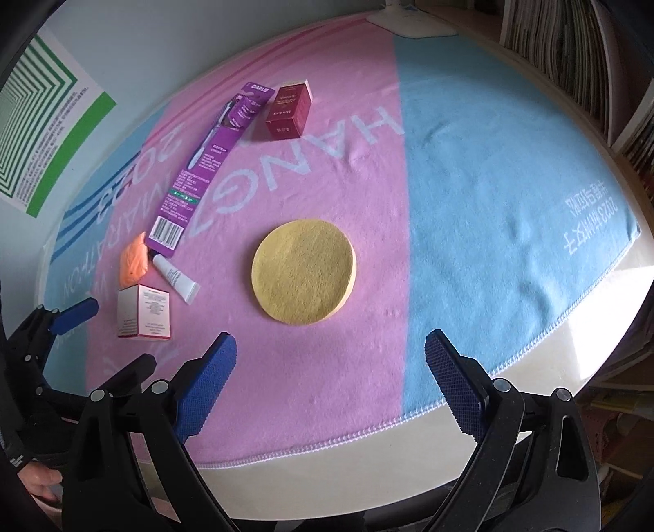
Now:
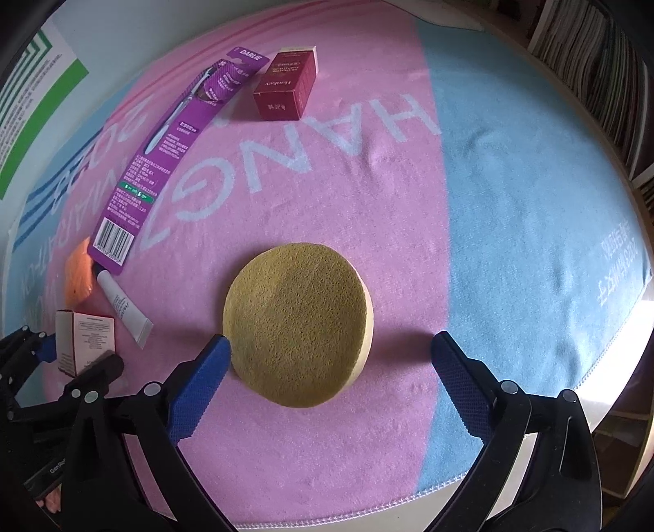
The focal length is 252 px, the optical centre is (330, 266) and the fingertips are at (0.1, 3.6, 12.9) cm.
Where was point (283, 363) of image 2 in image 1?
[300, 292]
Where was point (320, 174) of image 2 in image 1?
[317, 173]
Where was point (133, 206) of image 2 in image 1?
[182, 206]
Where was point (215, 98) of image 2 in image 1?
[237, 125]
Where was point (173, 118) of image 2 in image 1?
[206, 142]
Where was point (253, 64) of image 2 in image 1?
[263, 96]
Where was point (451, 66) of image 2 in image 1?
[419, 76]
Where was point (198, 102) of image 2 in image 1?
[225, 129]
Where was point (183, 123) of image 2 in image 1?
[215, 146]
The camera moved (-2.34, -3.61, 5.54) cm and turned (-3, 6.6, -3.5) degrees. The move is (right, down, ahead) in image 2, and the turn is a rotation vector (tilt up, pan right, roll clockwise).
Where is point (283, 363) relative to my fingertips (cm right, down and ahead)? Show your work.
In image 1: (300, 292)
Lens distortion: small
With the camera's turn undone = (300, 292) rotated by (3, -6.6, 3.5) degrees = (269, 276)
Disparity in y = 276 - 363 = -87 px
Pixels from centre = 276 - 266 = 10 px
Depth = (focal length × move down - pixels from centre × move ahead) / disparity = (252 × (-3.61) - 10 × 5.54) / (-87) = (-909.72 - 55.4) / (-87) = -965.12 / (-87) = 11.1 cm
Right of the camera ≈ -2.2 cm
Down from the camera ≈ 4.5 cm
From the fingertips = (right, down, depth) - fingertips = (-2.2, 4.5, 11.1) - (0.1, 3.6, 12.9) = (-2.3, 0.9, -1.8) cm
Would closing now pinch that exact spot? maybe
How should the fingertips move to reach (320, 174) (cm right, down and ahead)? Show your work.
In image 1: (317, 173)
Lens distortion: small
With the camera's turn undone = (317, 173) rotated by (3, -6.6, 3.5) degrees = (293, 155)
Disparity in x = 293 - 320 = -27 px
Pixels from centre = 293 - 330 = -37 px
Depth = (focal length × move right - pixels from centre × move ahead) / disparity = (252 × (-2.34) - (-37) × 5.54) / (-27) = (-589.68 - (-204.98)) / (-27) = -384.7 / (-27) = 14.2 cm
Right of the camera ≈ -0.6 cm
Down from the camera ≈ -5.5 cm
From the fingertips = (right, down, depth) - fingertips = (-0.6, -5.5, 14.2) - (0.1, 3.6, 12.9) = (-0.7, -9.1, 1.3) cm
Would closing now pinch that exact spot? no
